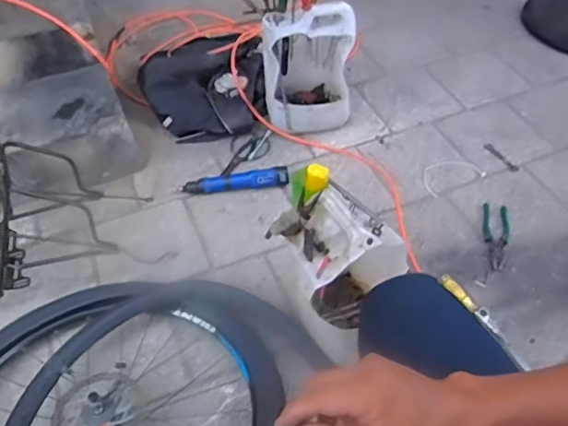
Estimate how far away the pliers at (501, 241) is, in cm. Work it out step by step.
Opposite edges: (501, 206), (500, 270)
True size across the line of sight ≈ 16.5 cm
Size in the image = sqrt((501 - 500)^2 + (270 - 206)^2) = 64 px
Focal length ≈ 560 px
Depth = focal length * true size / size in the image = 560 * 16.5 / 64 = 144.4 cm
